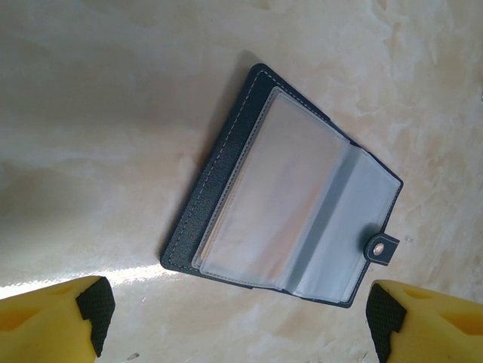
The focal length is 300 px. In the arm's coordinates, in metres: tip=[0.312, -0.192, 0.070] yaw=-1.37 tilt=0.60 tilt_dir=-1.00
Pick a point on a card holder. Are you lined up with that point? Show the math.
Card holder: at (287, 197)
Where the gripper would land, going straight down: (178, 235)
Error right in the picture ~ 0.058 m
Error up in the picture ~ 0.011 m
Picture right, in the arm's axes = (cos(yaw), sin(yaw)) = (cos(-1.37), sin(-1.37)) = (0.199, -0.980)
Picture up, in the arm's axes = (-sin(yaw), cos(yaw)) = (0.980, 0.199)
Move = error right * picture right + error up * picture up = 0.058 * (0.199, -0.980) + 0.011 * (0.980, 0.199) = (0.022, -0.055) m
New position = tip + move = (0.312, -0.192) + (0.022, -0.055) = (0.334, -0.247) m
Distance to move = sqrt(0.022**2 + (-0.055)**2) = 0.059 m
Lined up (within 0.02 m)? 0.059 >= 0.02, so no
